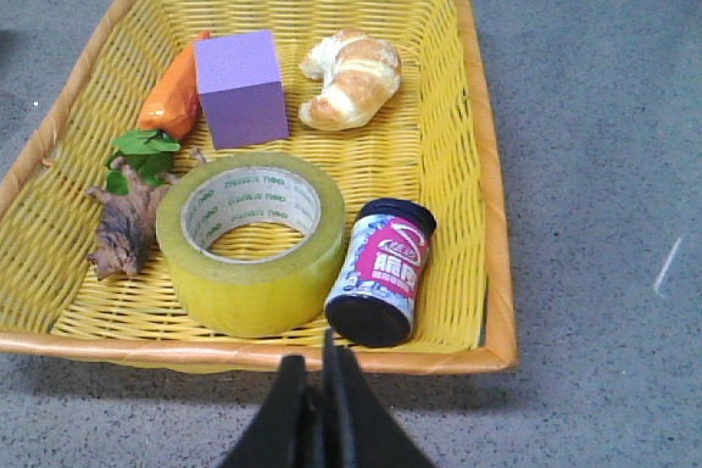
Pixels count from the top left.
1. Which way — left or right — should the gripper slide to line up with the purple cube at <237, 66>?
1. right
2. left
2.
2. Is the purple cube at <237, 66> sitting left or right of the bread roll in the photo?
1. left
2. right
1.
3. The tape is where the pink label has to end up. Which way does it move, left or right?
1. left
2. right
1.
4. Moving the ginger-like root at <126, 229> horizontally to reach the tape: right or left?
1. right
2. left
1.
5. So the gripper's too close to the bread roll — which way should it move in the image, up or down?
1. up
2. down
2.
